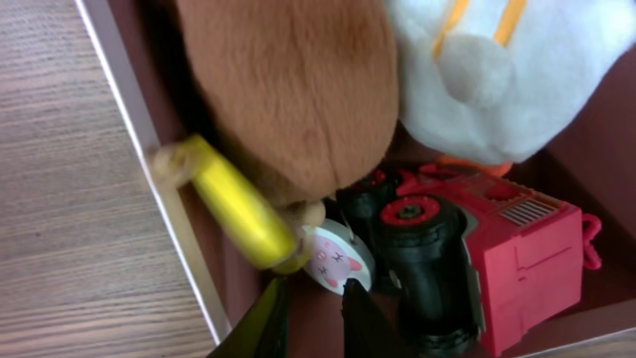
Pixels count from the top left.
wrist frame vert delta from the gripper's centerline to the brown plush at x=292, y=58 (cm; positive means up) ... +6.3
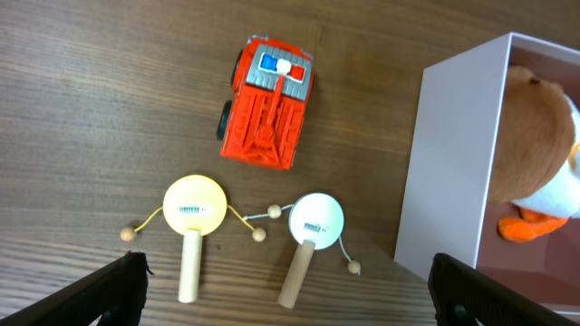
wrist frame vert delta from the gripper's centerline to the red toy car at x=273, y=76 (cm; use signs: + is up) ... +3.9
